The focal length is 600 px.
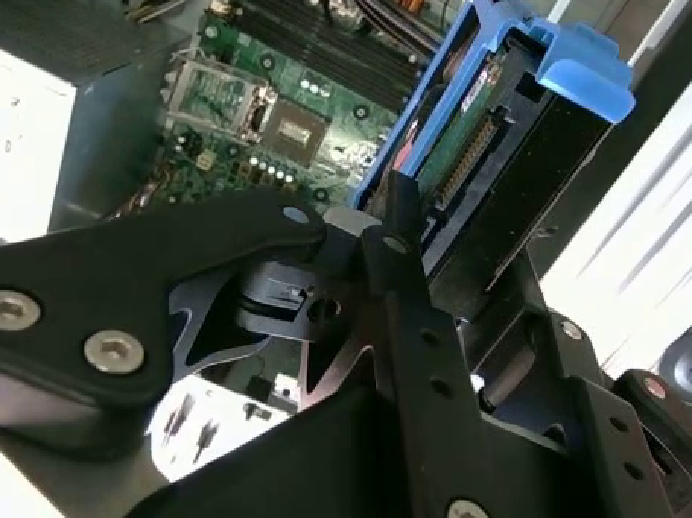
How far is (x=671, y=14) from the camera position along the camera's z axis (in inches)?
9.66

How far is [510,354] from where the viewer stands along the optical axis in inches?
4.97

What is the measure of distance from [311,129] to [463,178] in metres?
0.340

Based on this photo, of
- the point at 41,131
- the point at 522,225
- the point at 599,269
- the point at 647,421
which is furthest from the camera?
the point at 599,269

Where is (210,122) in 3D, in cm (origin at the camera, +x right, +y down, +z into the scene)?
(-9.9, -10.1, 45.8)

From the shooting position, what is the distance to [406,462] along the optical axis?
6.7 cm

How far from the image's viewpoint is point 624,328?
20.14 inches

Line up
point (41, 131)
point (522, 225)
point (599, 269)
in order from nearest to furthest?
1. point (522, 225)
2. point (41, 131)
3. point (599, 269)

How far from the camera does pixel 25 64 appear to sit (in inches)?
12.59

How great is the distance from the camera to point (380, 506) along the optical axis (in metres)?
0.069

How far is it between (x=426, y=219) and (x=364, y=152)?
1.093 ft

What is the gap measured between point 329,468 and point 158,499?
1.9 cm

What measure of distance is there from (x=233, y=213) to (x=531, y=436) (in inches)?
2.40

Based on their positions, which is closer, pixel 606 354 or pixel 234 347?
pixel 234 347

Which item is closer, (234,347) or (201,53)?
(234,347)

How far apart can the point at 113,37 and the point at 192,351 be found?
0.349 metres

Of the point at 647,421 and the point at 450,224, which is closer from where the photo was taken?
the point at 647,421

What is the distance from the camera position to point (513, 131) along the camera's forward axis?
12.1cm

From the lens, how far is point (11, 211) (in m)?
0.367

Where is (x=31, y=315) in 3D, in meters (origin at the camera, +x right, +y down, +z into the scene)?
(-0.036, 0.006, 0.071)

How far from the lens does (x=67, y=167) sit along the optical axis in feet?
1.165

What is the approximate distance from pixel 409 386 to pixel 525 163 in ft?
0.207

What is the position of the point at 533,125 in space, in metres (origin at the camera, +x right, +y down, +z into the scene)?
(0.037, -0.027, 0.118)
